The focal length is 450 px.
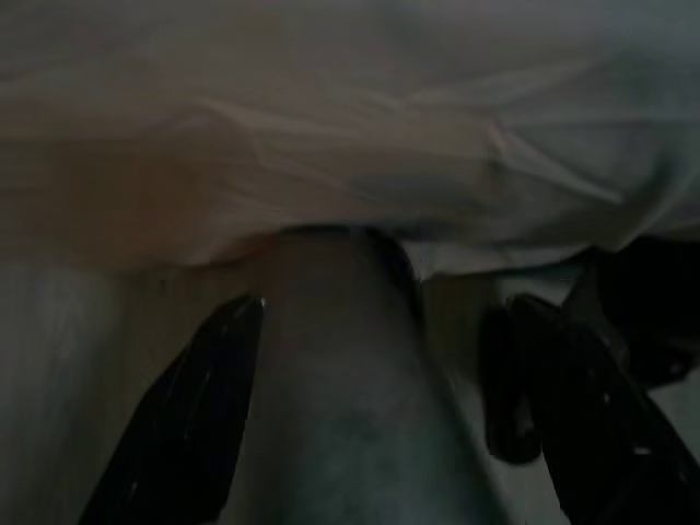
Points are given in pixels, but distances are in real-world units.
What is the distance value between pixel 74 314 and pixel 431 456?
0.498 metres

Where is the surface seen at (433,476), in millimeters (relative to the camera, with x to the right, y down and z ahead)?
(20, 53, 110)

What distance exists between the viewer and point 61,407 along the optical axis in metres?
0.473

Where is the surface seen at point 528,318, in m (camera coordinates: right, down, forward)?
(0.039, 0.013, 0.098)

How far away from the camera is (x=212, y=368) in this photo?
3.04 inches

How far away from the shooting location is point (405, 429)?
0.118m

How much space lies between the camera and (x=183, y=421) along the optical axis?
6.8 centimetres

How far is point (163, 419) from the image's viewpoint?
6.8 cm

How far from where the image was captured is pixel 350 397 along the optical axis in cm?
12.4

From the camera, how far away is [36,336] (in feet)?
1.559

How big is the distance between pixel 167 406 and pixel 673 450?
75 millimetres

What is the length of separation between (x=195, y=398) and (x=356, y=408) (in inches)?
2.32

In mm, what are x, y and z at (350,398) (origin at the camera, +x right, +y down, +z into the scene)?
(-1, 38, 124)

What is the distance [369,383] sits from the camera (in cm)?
12.8

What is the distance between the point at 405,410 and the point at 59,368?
493mm

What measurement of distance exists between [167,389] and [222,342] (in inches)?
0.52

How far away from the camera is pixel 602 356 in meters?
0.078
